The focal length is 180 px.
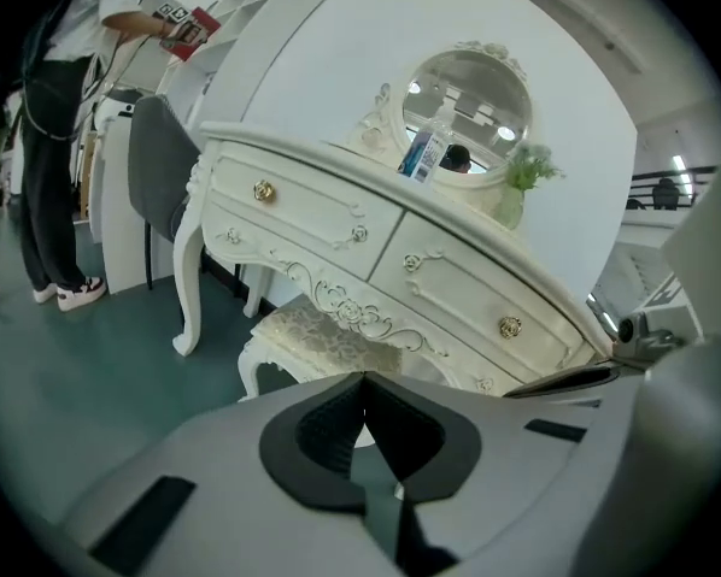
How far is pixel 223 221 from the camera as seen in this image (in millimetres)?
286

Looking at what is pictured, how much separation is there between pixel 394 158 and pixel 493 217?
361mm

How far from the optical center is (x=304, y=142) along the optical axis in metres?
0.214

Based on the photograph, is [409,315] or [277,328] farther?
[277,328]

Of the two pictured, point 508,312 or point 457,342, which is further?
point 457,342

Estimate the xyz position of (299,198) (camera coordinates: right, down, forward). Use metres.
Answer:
(-0.091, -0.135, 0.249)

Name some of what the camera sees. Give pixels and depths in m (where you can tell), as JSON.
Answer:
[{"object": "small plant", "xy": [519, 175]}, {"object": "white stool", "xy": [321, 336], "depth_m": 0.397}, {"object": "grey chair", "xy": [164, 180]}, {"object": "ornate white dressing table", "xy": [333, 223], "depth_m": 0.253}, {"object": "standing person", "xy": [42, 163]}, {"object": "mirror", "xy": [467, 95]}]

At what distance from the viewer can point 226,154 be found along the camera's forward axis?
24.3 cm

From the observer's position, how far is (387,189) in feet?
0.725

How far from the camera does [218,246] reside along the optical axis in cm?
30.5

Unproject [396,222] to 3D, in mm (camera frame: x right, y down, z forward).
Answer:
(48, -89, 235)

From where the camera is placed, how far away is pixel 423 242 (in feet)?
0.759

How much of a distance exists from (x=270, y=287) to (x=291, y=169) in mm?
722

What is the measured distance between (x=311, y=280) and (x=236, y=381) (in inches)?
23.41

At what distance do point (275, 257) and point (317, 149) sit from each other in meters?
0.181

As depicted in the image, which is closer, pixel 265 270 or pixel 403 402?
pixel 403 402

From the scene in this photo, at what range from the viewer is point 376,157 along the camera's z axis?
530 millimetres

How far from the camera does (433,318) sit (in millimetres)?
252
